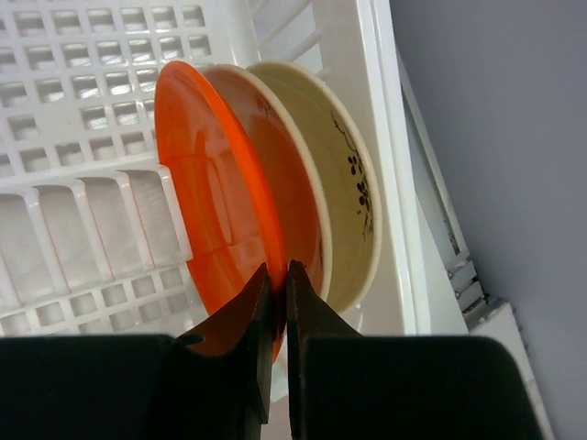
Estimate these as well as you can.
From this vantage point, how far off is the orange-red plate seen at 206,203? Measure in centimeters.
22.6 centimeters.

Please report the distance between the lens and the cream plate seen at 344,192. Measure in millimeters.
156 millimeters.

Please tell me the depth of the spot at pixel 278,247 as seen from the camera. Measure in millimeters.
127 millimeters.

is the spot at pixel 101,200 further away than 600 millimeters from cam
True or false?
False.

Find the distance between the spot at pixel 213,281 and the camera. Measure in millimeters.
238 millimeters.

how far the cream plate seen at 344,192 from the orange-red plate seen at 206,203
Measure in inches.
4.1 inches.

